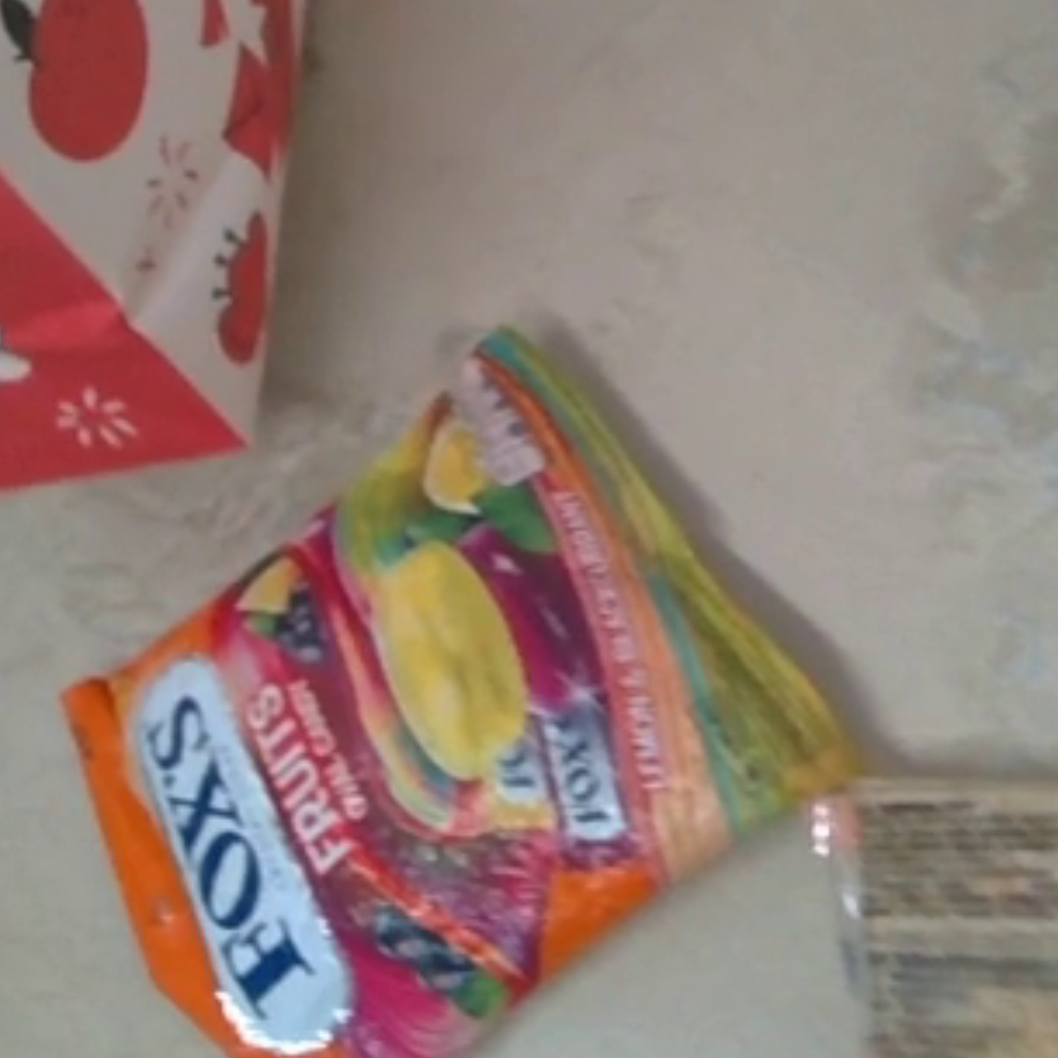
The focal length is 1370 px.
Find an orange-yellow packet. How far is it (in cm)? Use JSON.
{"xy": [480, 712], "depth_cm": 28.9}
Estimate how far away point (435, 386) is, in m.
0.365
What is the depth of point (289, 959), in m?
0.296
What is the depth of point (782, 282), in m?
0.330
